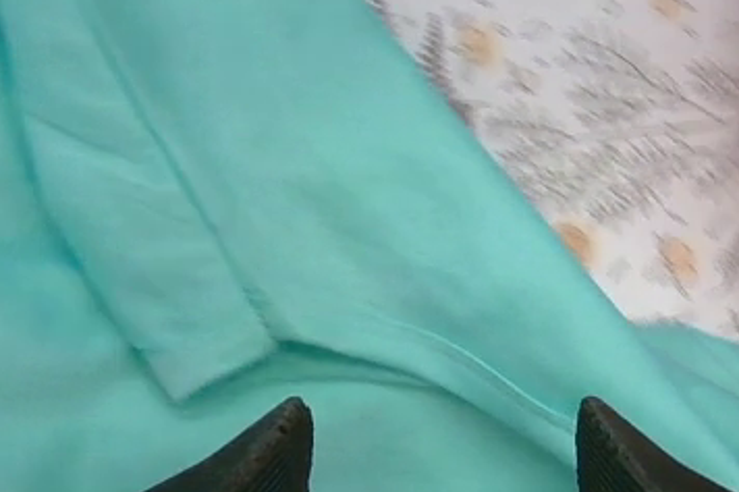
Query: Along the approach axis only, how far from the fingertips to the teal cloth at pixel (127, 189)?
Result: 11.1 cm
Query: Relative to where the hand is now, is the teal cloth left or right?
Result: Left
